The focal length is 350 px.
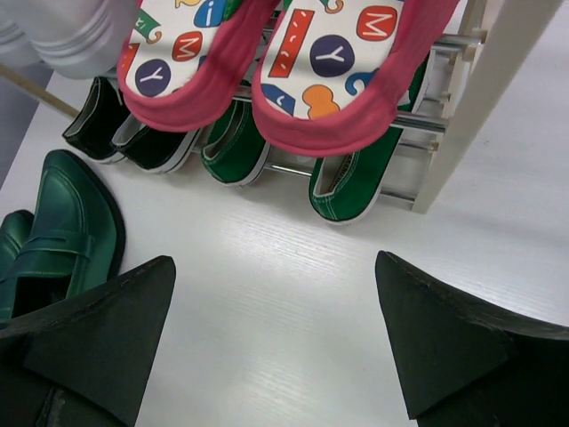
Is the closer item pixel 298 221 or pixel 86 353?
pixel 86 353

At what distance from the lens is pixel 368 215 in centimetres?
39.4

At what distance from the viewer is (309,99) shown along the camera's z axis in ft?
0.60

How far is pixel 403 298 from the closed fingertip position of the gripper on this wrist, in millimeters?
56

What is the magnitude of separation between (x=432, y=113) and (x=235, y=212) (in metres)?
0.26

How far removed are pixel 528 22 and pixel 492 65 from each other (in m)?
0.03

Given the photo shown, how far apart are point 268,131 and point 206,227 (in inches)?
10.22

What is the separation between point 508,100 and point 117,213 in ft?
1.61

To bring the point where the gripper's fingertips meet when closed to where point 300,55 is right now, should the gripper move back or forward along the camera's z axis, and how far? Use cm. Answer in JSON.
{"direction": "forward", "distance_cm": 4.2}

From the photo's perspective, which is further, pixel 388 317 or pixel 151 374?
pixel 151 374

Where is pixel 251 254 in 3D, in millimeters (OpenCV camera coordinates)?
(-42, 46, 417)

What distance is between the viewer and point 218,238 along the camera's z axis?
0.43 meters

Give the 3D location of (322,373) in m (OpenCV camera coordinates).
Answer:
(0.038, 0.166, 0.370)

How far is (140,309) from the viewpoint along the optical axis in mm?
115

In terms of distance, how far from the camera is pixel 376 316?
36.9cm

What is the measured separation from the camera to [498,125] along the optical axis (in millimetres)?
382

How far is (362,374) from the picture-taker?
36.0cm

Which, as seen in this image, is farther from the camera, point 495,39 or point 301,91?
point 301,91

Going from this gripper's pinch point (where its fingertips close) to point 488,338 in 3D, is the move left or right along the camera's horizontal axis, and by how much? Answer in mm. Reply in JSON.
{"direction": "right", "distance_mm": 44}

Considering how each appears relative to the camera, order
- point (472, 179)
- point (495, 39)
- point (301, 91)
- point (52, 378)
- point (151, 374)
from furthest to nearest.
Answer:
point (151, 374) → point (472, 179) → point (301, 91) → point (495, 39) → point (52, 378)

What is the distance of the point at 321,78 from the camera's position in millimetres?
186

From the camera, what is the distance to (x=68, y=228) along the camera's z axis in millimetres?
419

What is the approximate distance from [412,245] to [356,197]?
0.327 feet

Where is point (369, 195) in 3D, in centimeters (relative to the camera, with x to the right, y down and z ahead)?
(7.9, -2.0, 33.4)

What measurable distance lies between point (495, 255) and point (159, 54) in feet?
1.16

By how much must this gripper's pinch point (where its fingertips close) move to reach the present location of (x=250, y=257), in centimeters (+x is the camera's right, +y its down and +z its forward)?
(-3.7, 3.0, 26.7)

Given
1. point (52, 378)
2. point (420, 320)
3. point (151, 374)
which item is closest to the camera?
point (52, 378)
